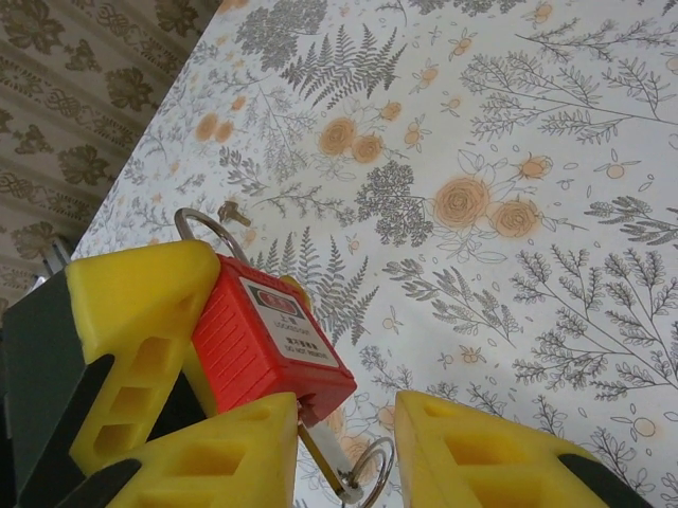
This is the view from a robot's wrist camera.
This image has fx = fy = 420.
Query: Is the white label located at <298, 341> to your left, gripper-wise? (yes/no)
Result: yes
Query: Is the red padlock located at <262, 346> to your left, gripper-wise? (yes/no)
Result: yes
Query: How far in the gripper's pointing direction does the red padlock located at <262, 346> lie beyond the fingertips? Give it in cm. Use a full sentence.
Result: The approach depth from the fingertips to the red padlock located at <262, 346> is about 1.1 cm.
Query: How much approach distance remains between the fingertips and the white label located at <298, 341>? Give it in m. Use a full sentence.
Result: The white label located at <298, 341> lies ahead of the gripper tips, along the gripper axis, by 0.023 m.
